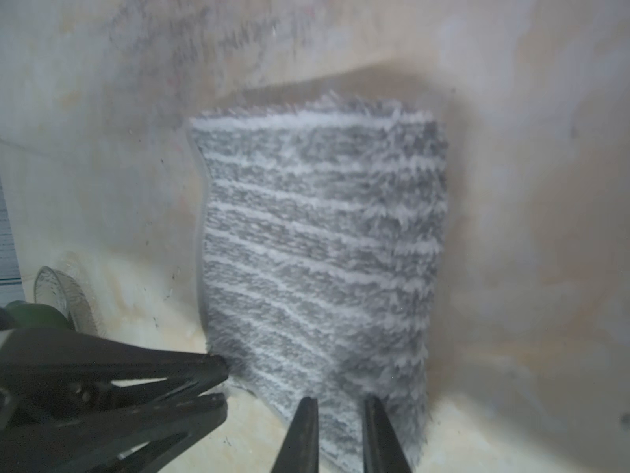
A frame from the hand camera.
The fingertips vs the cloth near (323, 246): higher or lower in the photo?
lower
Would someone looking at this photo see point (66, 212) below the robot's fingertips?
no
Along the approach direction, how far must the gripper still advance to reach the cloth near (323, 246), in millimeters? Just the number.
25
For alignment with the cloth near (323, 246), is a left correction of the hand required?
yes
